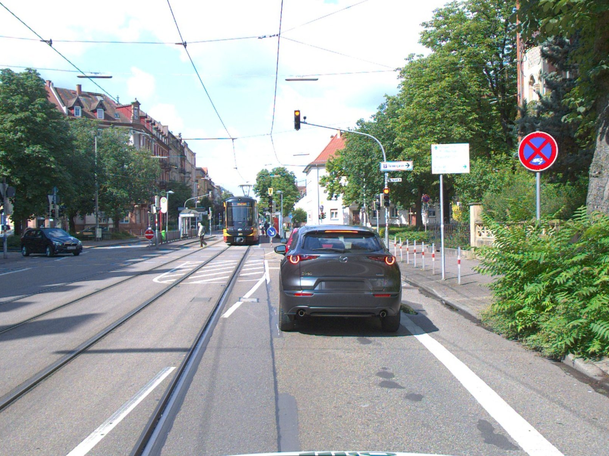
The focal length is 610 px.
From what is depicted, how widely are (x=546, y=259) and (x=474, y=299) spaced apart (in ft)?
16.0

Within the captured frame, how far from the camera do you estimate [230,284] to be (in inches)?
637

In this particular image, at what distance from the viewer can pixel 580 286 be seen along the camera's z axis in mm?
7598

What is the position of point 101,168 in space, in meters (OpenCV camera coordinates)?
(-19.29, -5.41, 58.76)

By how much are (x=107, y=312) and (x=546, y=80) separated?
11531mm

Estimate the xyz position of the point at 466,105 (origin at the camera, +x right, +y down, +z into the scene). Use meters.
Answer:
(9.27, -6.65, 34.87)

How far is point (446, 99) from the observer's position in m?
33.8

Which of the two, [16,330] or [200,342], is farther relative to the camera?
[16,330]

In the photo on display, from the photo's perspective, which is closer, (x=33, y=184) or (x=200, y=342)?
(x=200, y=342)

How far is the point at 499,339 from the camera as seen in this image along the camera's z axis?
8648 millimetres

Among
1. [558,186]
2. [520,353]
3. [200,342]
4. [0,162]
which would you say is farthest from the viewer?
[0,162]

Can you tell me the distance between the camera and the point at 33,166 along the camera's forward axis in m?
47.8

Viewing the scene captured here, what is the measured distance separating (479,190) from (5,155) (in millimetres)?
36095

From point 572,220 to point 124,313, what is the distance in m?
7.47

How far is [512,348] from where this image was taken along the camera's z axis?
26.2 ft

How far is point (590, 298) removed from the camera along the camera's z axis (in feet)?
24.7

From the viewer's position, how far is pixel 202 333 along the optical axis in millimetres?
8742

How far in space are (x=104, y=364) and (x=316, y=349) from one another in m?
2.57

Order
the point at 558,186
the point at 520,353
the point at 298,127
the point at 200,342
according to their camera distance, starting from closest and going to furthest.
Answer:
1. the point at 520,353
2. the point at 200,342
3. the point at 558,186
4. the point at 298,127

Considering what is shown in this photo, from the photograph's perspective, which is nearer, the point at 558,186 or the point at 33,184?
the point at 558,186

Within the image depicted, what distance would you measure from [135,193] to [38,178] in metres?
22.4

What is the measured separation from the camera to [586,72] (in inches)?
334

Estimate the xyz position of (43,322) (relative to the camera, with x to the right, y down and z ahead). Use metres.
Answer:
(-4.23, 1.46, 10.06)
